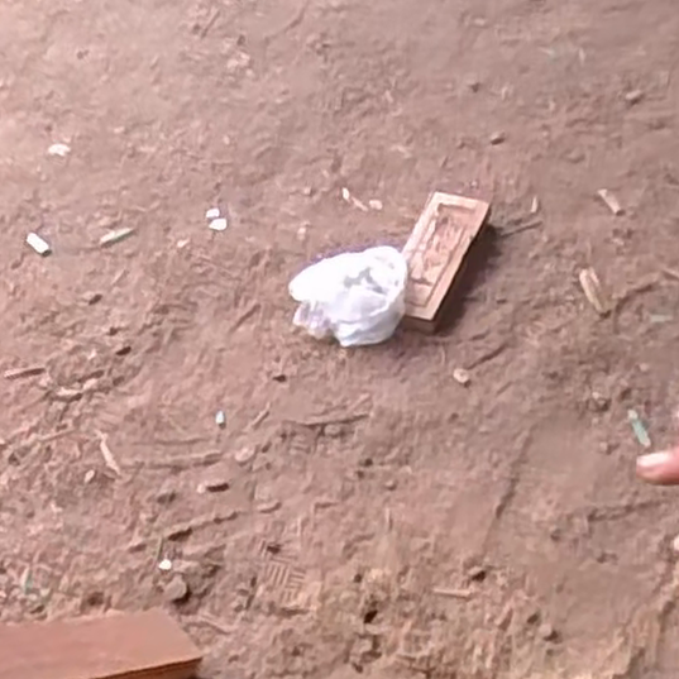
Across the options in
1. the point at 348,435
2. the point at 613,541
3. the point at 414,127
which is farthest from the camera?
the point at 414,127

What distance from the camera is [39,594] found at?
0.77m

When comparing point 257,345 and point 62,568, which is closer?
point 62,568

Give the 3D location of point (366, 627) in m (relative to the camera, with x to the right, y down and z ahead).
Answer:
(0.020, 0.219, 0.741)

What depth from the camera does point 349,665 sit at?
72.6cm

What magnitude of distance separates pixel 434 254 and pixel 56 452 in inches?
15.50

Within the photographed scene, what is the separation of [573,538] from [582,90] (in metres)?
0.55

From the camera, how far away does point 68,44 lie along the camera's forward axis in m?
1.21

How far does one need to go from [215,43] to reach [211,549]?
26.38 inches

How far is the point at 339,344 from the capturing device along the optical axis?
2.970 ft

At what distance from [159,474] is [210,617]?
5.23 inches

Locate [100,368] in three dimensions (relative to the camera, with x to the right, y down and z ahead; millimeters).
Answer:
(-225, 26, 908)

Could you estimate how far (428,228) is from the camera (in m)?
0.95

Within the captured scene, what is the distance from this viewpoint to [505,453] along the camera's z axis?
0.81m

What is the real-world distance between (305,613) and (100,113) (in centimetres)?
66.5

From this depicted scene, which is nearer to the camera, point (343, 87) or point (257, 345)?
point (257, 345)

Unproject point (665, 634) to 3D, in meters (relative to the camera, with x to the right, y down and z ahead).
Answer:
(0.240, 0.215, 0.712)

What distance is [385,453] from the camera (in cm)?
83.1

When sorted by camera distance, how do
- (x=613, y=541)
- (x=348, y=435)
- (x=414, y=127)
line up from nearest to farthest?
(x=613, y=541) → (x=348, y=435) → (x=414, y=127)

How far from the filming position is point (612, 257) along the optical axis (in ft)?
3.04

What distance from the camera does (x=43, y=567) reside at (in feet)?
2.58

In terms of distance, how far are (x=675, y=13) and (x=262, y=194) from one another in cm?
54.4
